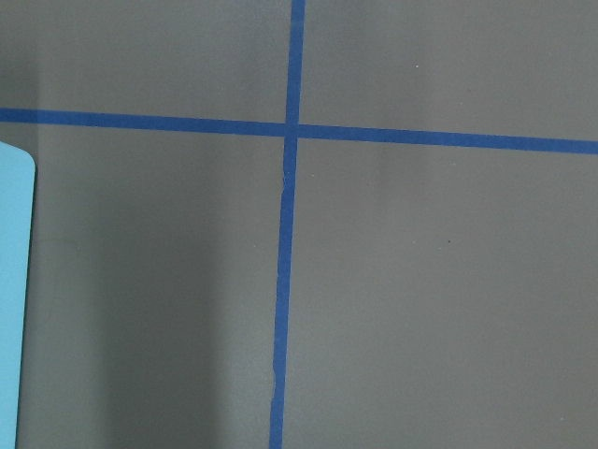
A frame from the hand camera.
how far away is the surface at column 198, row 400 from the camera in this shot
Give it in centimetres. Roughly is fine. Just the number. 34
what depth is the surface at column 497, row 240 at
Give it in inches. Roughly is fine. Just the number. 14
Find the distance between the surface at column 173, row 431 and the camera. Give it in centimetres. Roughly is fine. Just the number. 34
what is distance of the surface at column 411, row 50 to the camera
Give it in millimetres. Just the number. 339
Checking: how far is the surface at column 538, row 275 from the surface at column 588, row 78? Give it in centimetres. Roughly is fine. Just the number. 16
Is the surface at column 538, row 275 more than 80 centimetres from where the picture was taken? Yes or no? no
